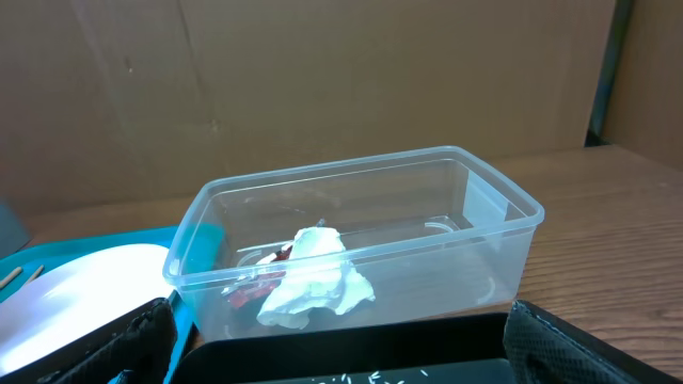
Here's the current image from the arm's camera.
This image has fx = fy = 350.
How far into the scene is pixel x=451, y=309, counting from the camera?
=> Maybe 325 millimetres.
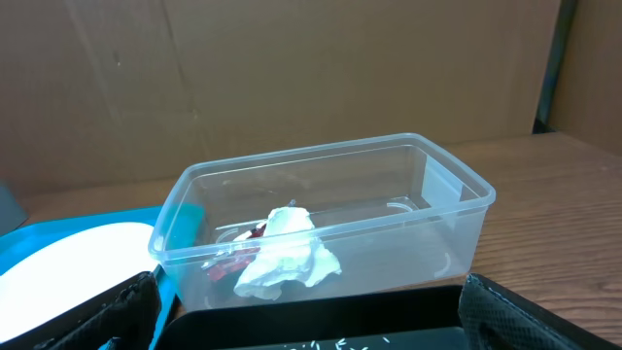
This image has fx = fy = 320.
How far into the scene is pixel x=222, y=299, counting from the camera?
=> Maybe 296 millimetres.
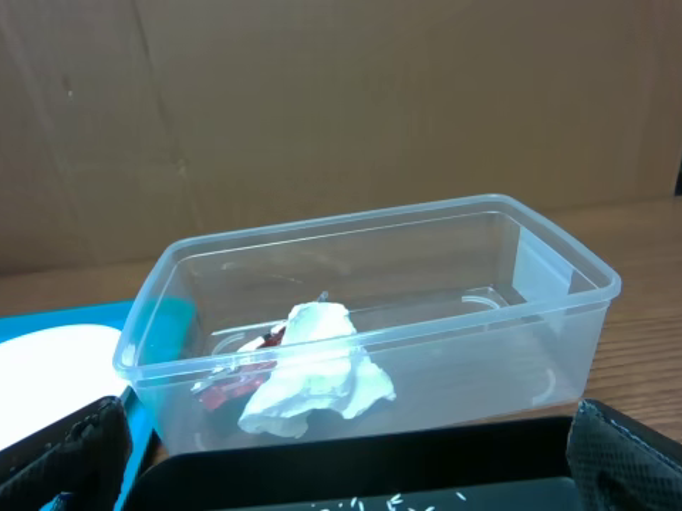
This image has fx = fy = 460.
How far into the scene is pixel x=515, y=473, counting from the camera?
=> Maybe 272 millimetres.
